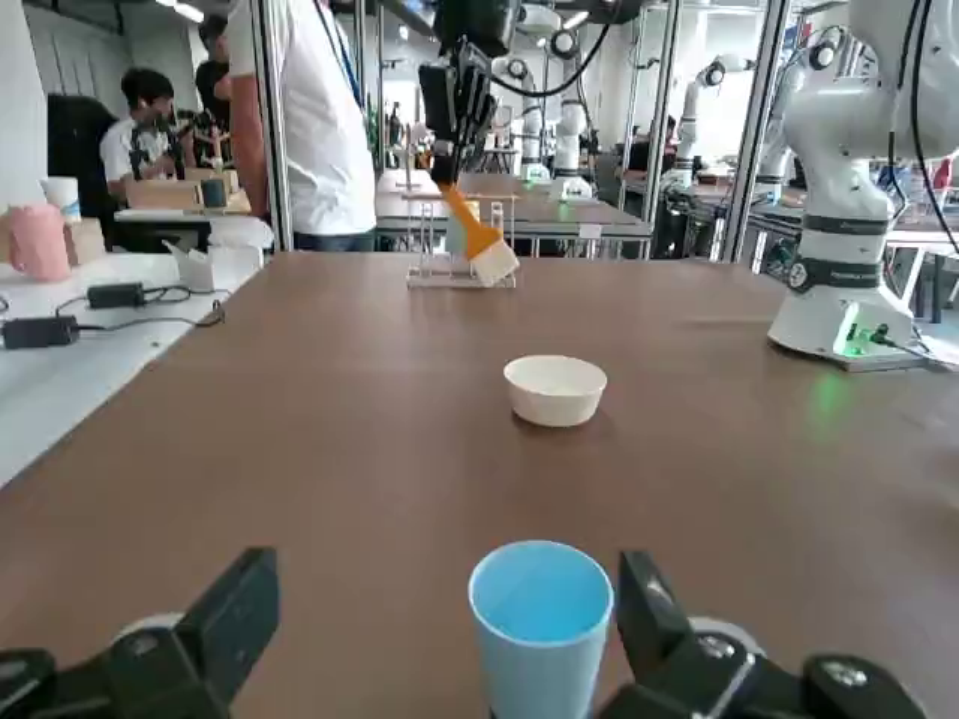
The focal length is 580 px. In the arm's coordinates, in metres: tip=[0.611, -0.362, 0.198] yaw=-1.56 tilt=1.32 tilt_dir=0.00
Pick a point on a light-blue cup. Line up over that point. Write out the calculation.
Light-blue cup: at (541, 595)
Where the gripper would land: below the picture
Offset right in the picture ≈ 0.043 m
Offset up in the picture ≈ 0.139 m
Picture right, in the arm's axes = (cos(yaw), sin(yaw)) = (cos(-1.56), sin(-1.56)) = (0.011, -1.000)
Picture up, in the arm's axes = (-sin(yaw), cos(yaw)) = (1.000, 0.011)
Move = offset right × picture right + offset up × picture up = 0.043 × (0.011, -1.000) + 0.139 × (1.000, 0.011) = (0.139, -0.041) m
Goal = tip + move = (0.611, -0.362) + (0.139, -0.041) = (0.750, -0.403) m
Distance to move = √(0.139² + (-0.041)²) = 0.145 m
Lined up before moving (within 0.02 m)? 0.145 ≥ 0.02, so no
